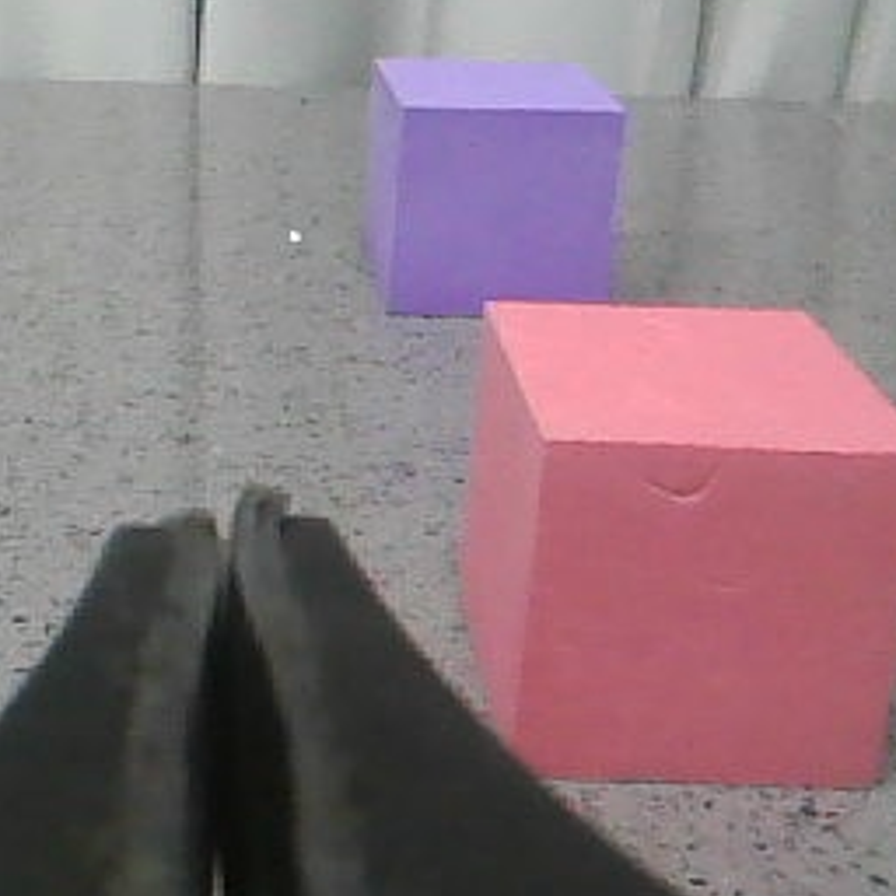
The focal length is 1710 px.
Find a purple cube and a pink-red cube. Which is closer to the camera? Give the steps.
Purple cube: at (491, 159), depth ≈ 45.9 cm
Pink-red cube: at (694, 491), depth ≈ 26.1 cm
Compare the depths: 26.1 < 45.9
Answer: pink-red cube
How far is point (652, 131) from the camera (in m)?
0.675
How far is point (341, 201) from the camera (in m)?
0.576
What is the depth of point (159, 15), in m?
0.724
